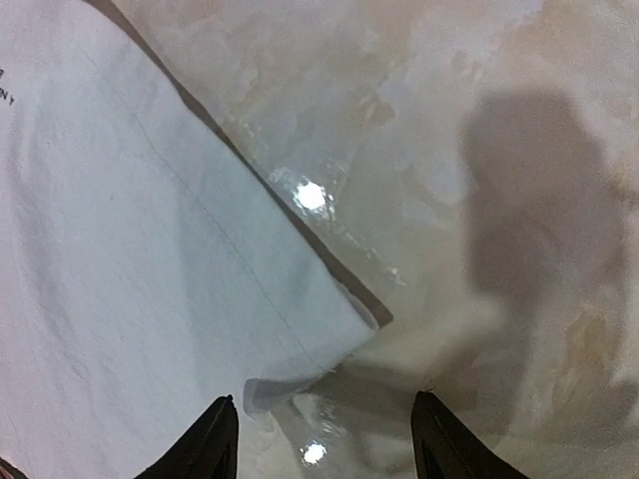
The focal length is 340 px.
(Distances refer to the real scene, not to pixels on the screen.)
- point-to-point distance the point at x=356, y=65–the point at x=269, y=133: 31 mm
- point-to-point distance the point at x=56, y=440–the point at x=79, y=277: 169 mm
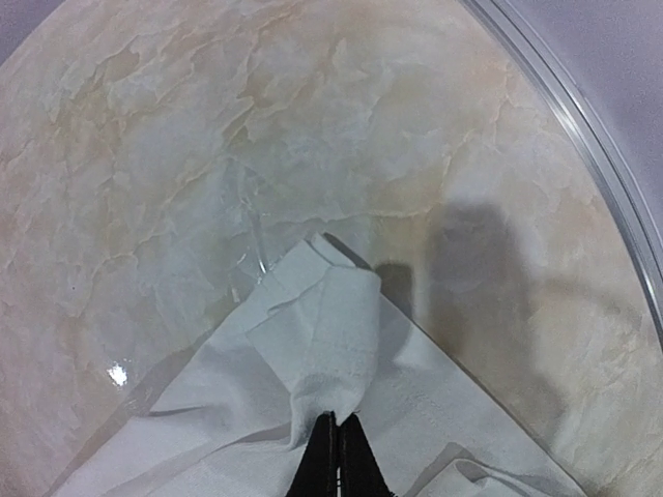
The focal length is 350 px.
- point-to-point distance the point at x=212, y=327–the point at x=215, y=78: 125 mm
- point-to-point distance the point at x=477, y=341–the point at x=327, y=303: 67 mm
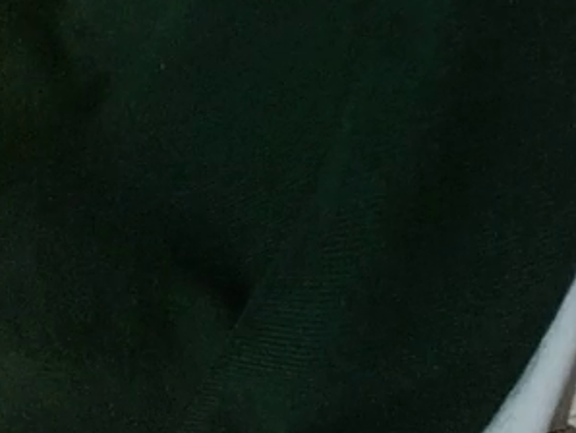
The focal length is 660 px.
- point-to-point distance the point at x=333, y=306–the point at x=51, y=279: 58 mm
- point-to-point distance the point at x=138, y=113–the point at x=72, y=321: 42 mm
